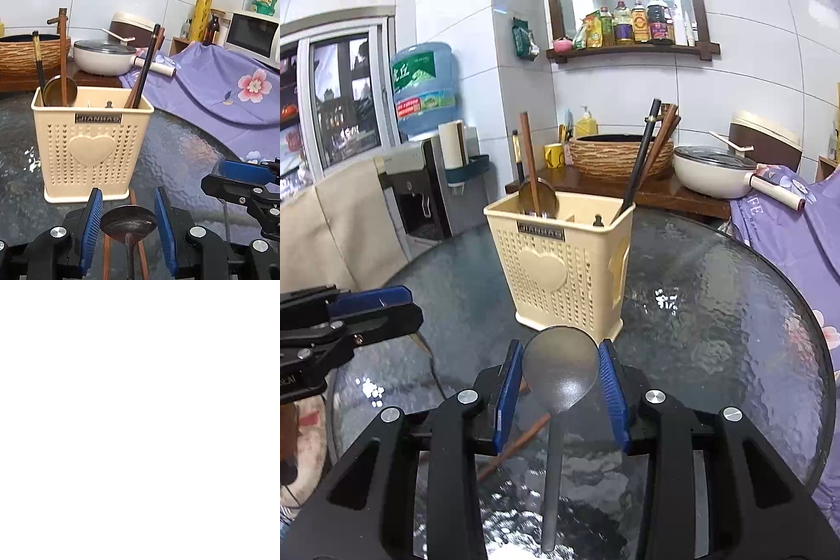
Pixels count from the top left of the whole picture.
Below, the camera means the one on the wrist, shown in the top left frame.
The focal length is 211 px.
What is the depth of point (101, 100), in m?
0.293
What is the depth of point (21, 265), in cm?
6.1
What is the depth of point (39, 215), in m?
0.266
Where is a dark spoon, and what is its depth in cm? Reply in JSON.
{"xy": [128, 222], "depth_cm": 12.5}
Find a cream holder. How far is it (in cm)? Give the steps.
Position in the image: (91, 148)
Endpoints: (38, 146), (142, 141)
Size in pixels = sqrt((142 - 38)^2 + (146 - 141)^2) = 104 px
Actual size: about 13.0 cm
Distance from the camera = focal length * actual size / size in pixels = 211 * 13.0 / 104 = 26.4 cm
